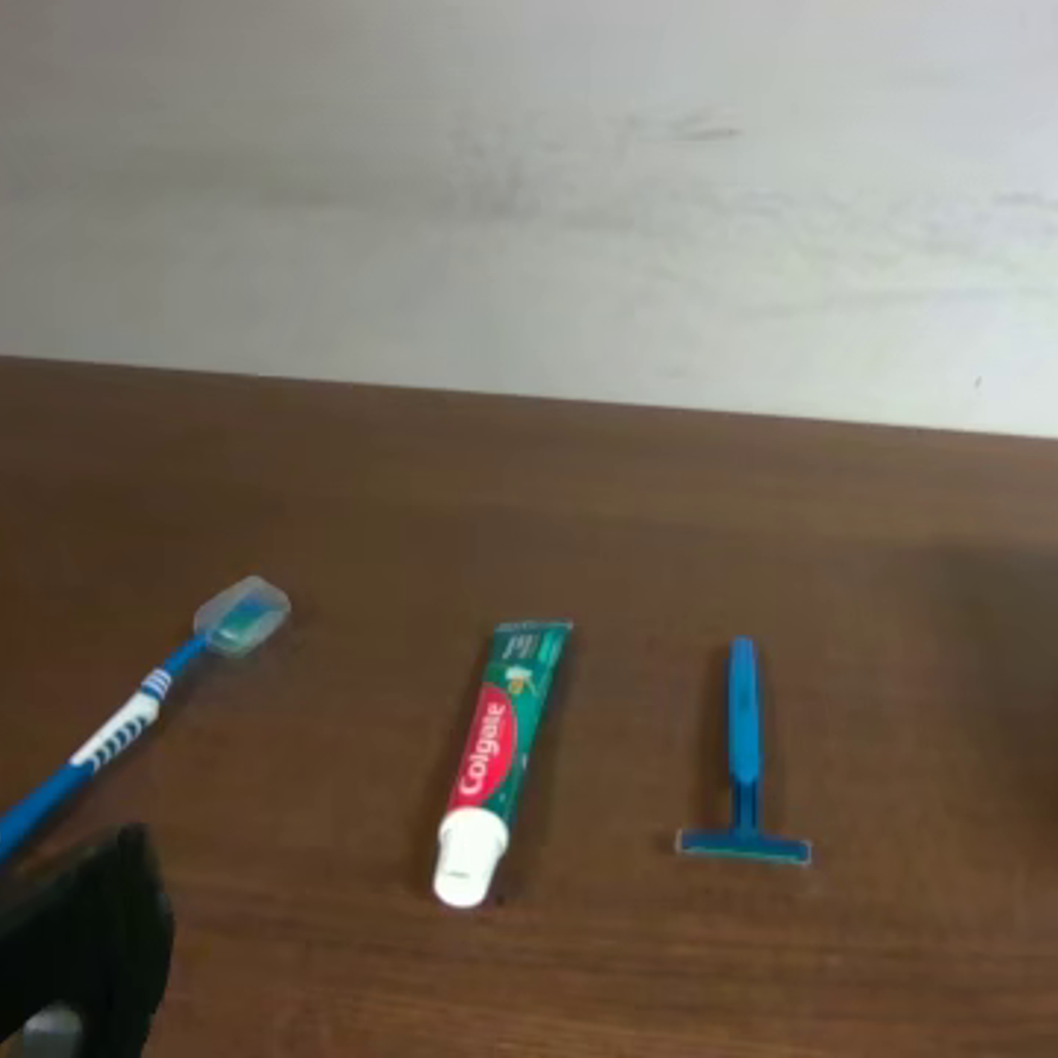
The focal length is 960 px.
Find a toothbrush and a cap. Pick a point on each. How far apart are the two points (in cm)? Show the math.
Toothbrush: at (233, 621), depth ≈ 38.5 cm
Cap: at (474, 836), depth ≈ 28.6 cm
Gap across the image ≈ 12.7 cm
Depth gap = 38.5 - 28.6 = 9.9 cm
Distance = sqrt(gap across the image^2 + depth gap^2) = sqrt(12.7^2 + 9.9^2) = 16.1 cm
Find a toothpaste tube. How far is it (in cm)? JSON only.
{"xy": [527, 645], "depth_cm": 37.9}
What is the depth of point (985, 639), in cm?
42.1
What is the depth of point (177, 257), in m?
0.608
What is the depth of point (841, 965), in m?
0.278
